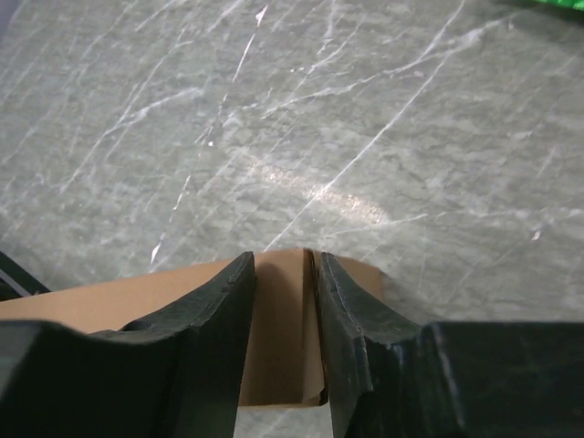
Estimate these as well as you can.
which one closer to camera, the spot at pixel (539, 286) or the spot at pixel (198, 383)? Use a full sentence.
Answer: The nearer to the camera, of the spot at pixel (539, 286) and the spot at pixel (198, 383), is the spot at pixel (198, 383).
What's the range from the camera to the spot at pixel (350, 230)? (Unit: cm) Use a full sentence.
Answer: The depth of the spot at pixel (350, 230) is 33.2 cm.
Kindly provide the distance between the spot at pixel (521, 40) and the spot at pixel (54, 153). (Unit: cm) Use a full sentence.
Answer: The straight-line distance between the spot at pixel (521, 40) and the spot at pixel (54, 153) is 58.2 cm.
Estimate how far from the lens the spot at pixel (521, 40) is. (Unit: cm) Use a full sentence.
Answer: From the lens, the spot at pixel (521, 40) is about 30.6 cm away.
Which lies at the greater depth: the spot at pixel (54, 153) or the spot at pixel (394, 63)? Use a full sentence.
Answer: Of the spot at pixel (54, 153) and the spot at pixel (394, 63), the one sitting further away is the spot at pixel (54, 153).
